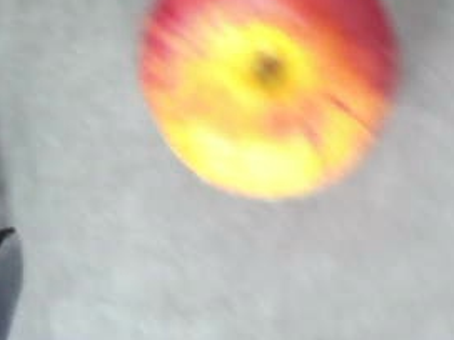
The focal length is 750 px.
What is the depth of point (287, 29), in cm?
19.7
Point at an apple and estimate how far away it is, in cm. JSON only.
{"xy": [267, 49], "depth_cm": 20.0}
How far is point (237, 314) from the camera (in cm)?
26.6
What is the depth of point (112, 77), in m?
0.276
